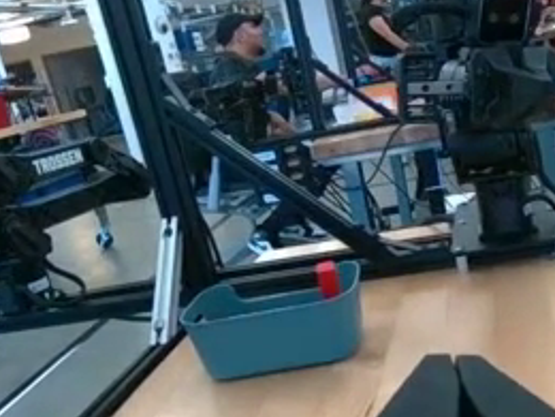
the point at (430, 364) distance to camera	97mm
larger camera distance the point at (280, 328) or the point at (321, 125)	the point at (321, 125)
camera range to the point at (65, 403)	2791mm
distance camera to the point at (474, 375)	91mm
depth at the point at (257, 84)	2232mm
